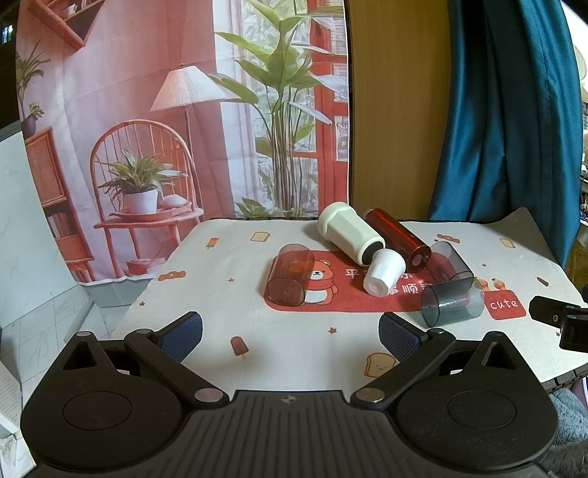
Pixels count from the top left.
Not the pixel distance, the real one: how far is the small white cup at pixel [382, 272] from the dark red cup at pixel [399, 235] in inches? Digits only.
5.3

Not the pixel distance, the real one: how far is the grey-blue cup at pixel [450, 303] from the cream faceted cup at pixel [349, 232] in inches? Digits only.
9.3

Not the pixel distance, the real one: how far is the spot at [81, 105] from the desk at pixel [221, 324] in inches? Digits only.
34.3

